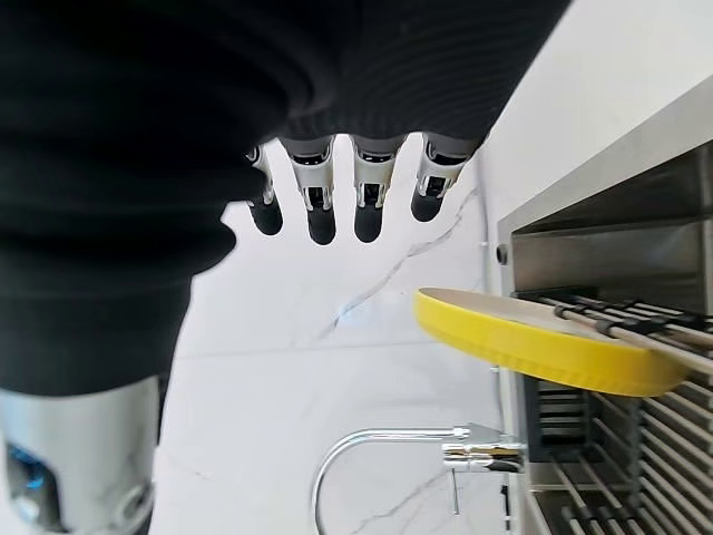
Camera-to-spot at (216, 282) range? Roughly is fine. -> 0.68 meters
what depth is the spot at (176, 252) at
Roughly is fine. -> 0.06 meters
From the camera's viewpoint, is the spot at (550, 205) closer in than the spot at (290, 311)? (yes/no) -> yes
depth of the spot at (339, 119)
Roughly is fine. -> 0.08 meters
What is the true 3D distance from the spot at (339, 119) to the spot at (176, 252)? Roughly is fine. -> 0.05 meters
